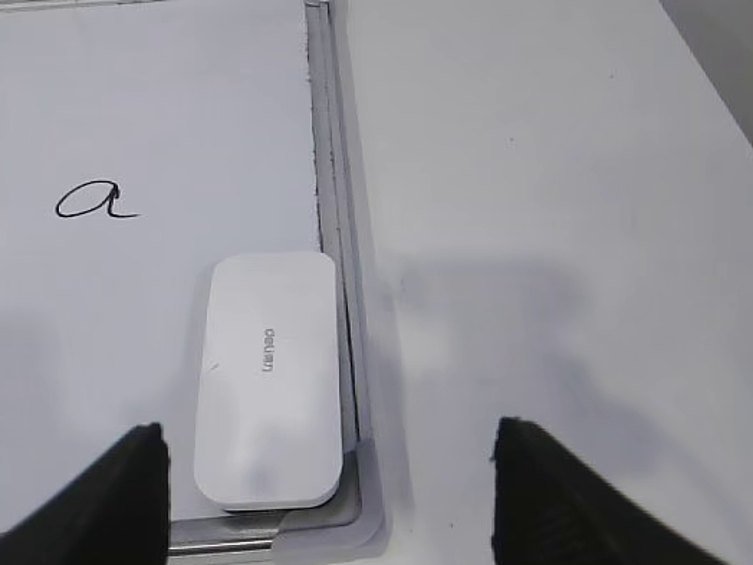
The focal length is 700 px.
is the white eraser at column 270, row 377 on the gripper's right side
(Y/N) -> N
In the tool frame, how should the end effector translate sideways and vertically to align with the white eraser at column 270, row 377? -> Go 2.3 cm to the left and 8.1 cm down.
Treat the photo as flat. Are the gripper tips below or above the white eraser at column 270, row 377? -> The gripper tips appear below the white eraser at column 270, row 377 in the photo.
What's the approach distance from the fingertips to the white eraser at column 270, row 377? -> Around 17.6 cm to go.
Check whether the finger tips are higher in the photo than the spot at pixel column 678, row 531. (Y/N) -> Y.
